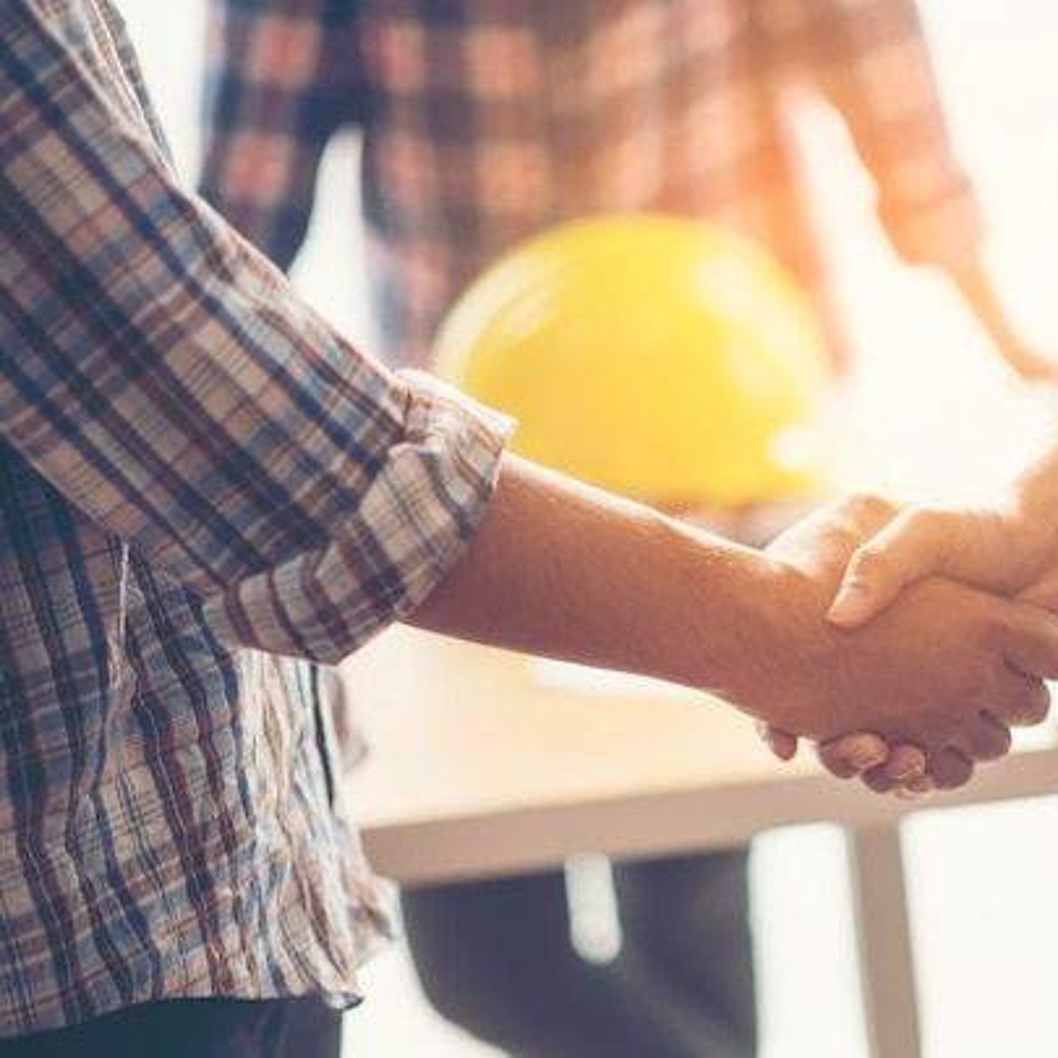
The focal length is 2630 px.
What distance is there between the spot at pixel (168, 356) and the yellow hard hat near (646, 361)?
Roughly 59.0 centimetres
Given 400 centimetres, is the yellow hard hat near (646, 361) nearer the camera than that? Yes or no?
Yes
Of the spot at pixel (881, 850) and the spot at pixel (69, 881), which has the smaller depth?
The spot at pixel (69, 881)
